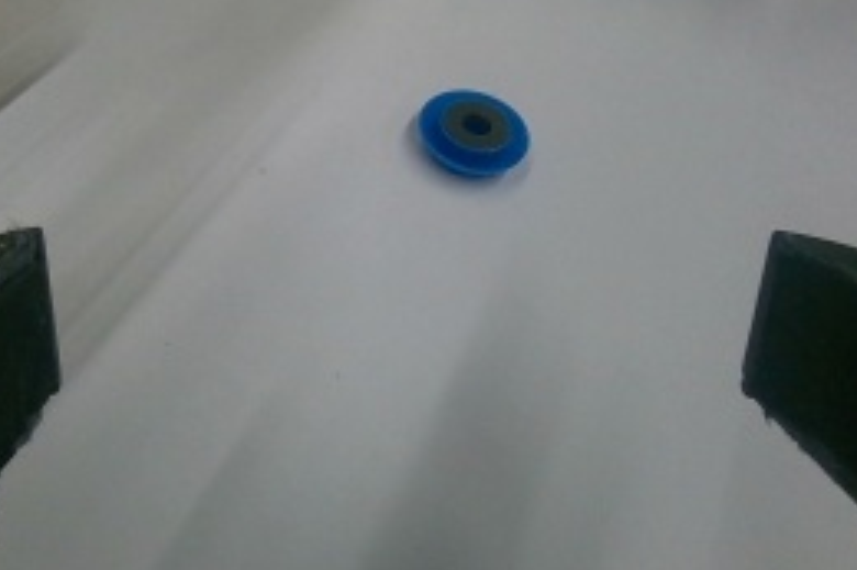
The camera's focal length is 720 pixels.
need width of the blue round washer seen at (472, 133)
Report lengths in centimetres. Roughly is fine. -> 3cm or so.
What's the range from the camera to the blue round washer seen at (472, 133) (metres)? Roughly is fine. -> Somewhere near 0.19m.
